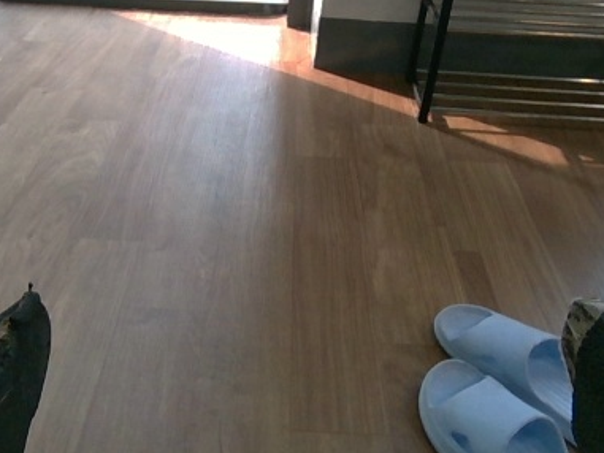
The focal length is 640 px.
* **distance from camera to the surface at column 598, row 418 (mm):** 95
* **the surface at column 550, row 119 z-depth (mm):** 1248
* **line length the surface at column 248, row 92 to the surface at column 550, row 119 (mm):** 589
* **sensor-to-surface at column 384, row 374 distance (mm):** 735
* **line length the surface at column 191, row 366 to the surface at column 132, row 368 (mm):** 66
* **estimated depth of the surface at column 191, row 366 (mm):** 720
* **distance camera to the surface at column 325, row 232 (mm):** 926
